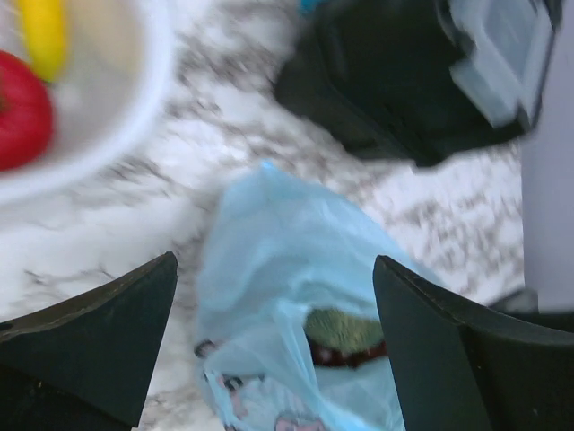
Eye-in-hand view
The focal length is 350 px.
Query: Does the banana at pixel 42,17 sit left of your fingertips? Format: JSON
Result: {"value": true}
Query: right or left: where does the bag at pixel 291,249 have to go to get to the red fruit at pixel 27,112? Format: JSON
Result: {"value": "left"}
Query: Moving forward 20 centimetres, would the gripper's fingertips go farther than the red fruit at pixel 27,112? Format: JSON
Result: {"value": true}
